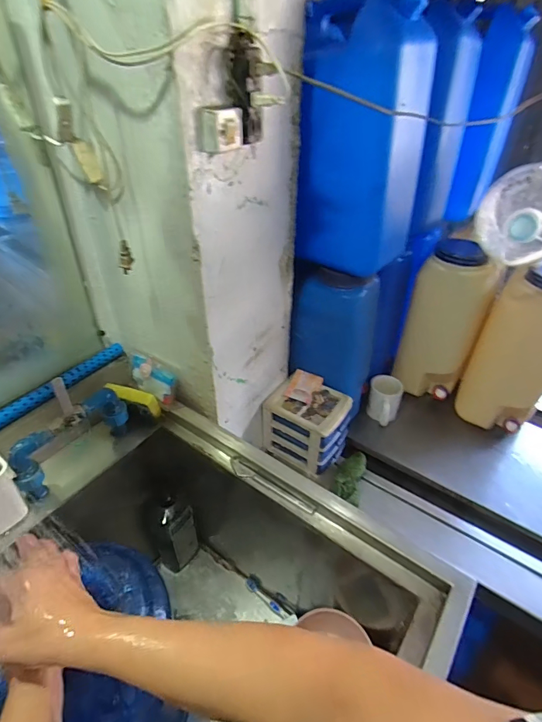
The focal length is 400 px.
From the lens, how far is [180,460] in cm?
90.6

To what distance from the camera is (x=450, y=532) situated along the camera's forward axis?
845 mm

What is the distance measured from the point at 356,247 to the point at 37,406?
637 millimetres

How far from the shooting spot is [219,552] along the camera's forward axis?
0.978 metres

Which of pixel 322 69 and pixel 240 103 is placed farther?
pixel 322 69

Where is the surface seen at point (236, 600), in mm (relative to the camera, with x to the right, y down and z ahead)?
(-78, 537, 909)

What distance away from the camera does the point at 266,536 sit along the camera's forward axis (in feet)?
3.393

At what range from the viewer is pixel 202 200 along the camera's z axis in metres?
0.535

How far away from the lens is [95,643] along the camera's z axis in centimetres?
32.7

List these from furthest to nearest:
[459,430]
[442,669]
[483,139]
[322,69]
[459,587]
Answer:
[459,430], [483,139], [322,69], [459,587], [442,669]

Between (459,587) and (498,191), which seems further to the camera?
(498,191)

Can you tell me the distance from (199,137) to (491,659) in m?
1.620

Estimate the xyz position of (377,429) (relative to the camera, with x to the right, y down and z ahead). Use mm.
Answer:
(292, 188, 1107)

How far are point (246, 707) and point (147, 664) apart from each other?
8.3 centimetres

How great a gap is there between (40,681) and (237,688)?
19.5 centimetres

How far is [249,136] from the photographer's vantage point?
21.12 inches

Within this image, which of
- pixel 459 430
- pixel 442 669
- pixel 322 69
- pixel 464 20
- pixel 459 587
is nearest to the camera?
pixel 442 669

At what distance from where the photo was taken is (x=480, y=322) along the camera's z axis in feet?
3.331

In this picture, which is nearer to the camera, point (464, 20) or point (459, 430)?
point (464, 20)

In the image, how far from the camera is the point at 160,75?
1.481 feet

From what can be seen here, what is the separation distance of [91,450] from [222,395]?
26.1 cm

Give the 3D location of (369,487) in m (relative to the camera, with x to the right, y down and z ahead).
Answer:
(0.228, 0.291, 0.934)

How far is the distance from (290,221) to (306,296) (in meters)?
0.214
